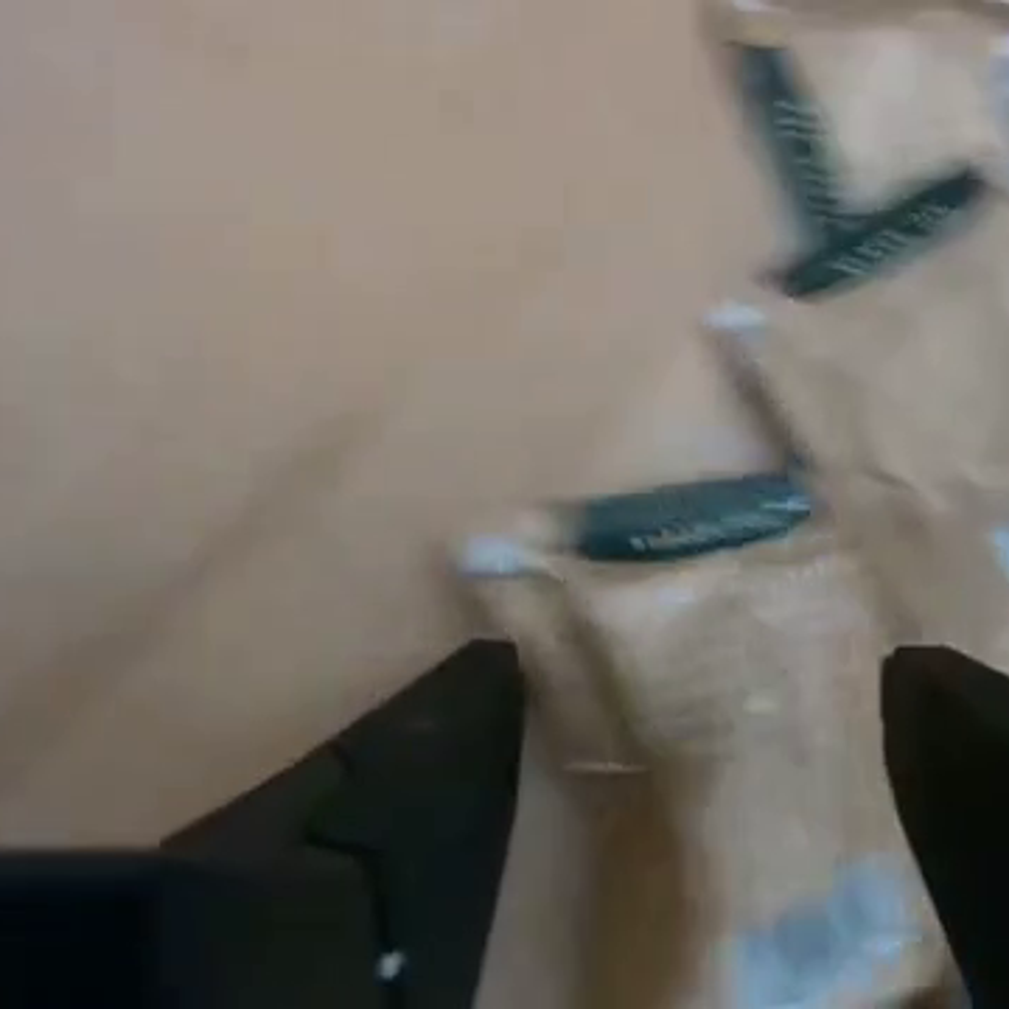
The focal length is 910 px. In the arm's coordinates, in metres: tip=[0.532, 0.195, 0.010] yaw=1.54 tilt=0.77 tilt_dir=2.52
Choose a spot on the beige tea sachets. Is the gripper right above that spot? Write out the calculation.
Beige tea sachets: at (749, 660)
Going straight down, the gripper lands at: (700, 661)
Gap right in the image ≈ 0.004 m
Gap up in the image ≈ 0.000 m
Image right, in the arm's axes = (cos(yaw), sin(yaw)) = (cos(1.54), sin(1.54)) = (0.031, 1.000)
Image up, in the arm's axes = (-sin(yaw), cos(yaw)) = (-1.000, 0.031)
Move = gap right × image right + gap up × image up = 0.004 × (0.031, 1.000) + 0.000 × (-1.000, 0.031) = (0.000, 0.004) m
Target = tip + move = (0.532, 0.195) + (0.000, 0.004) = (0.532, 0.199) m
Length of the move = √(0.000² + 0.004²) = 0.004 m
Lined up (within 0.02 m)? 0.004 < 0.02, so yes
